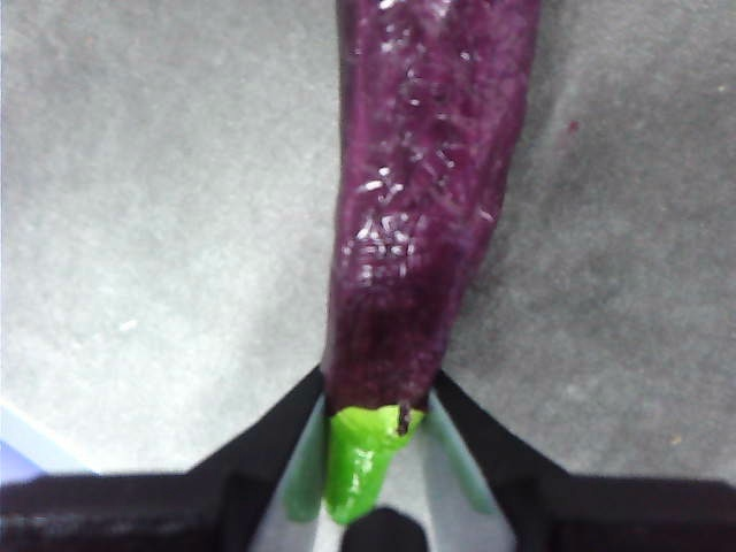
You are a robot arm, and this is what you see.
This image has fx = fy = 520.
### Depth to the surface at 557,442, please.
128 mm

### Depth to the surface at 198,22, please.
142 mm

### Depth to the surface at 543,132, please.
127 mm

### Depth to the surface at 35,23, please.
151 mm

### Depth to the eggplant at 431,196, please.
91 mm

### Depth to the surface at 377,286, please.
95 mm

